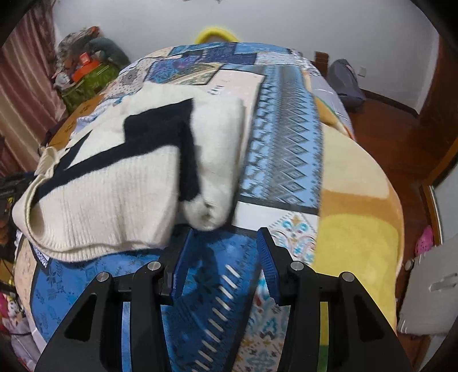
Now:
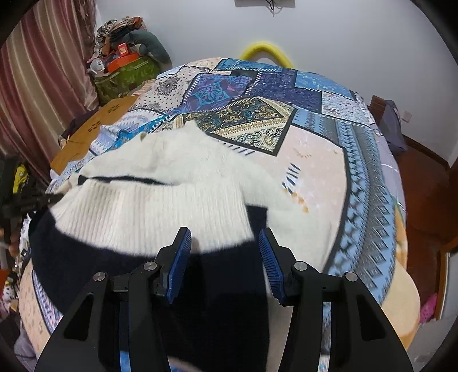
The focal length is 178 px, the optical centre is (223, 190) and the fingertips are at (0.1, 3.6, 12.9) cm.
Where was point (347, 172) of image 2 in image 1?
[262, 82]
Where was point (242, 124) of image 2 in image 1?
[184, 76]
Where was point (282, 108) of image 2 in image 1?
[216, 63]
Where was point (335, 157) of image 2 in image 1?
[254, 78]
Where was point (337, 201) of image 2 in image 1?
[249, 92]
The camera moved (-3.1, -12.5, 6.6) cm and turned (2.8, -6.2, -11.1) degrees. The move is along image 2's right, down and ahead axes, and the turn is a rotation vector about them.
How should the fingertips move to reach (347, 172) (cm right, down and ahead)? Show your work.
Match in image 1: (262, 82)
Lens distortion: too large to triangulate
Estimated depth ≈ 17.8 cm
Right of the camera ≈ 15.2 cm
Down from the camera ≈ -2.1 cm
From the fingertips = (right, down, depth) − fingertips = (15.2, -2.1, 17.8) − (0.1, 3.6, 12.9) = (15.1, -5.7, 4.9) cm
Would closing now pinch that exact spot? no
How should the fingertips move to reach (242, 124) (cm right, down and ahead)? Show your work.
Match in image 1: (184, 76)
Lens distortion: too large to triangulate
Estimated depth ≈ 24.7 cm
Right of the camera ≈ 2.8 cm
Down from the camera ≈ -9.6 cm
From the fingertips = (right, down, depth) − fingertips = (2.8, -9.6, 24.7) − (0.1, 3.6, 12.9) = (2.7, -13.2, 11.8) cm
Would closing now pinch that exact spot? no
